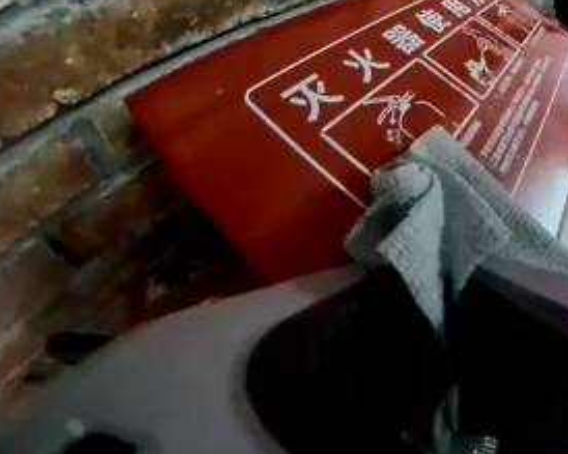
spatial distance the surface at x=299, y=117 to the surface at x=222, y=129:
0.03 metres.
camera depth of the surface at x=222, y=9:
0.16 metres.
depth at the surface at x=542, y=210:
0.12 metres.
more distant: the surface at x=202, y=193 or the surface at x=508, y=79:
The surface at x=508, y=79.
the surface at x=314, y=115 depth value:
0.14 metres.
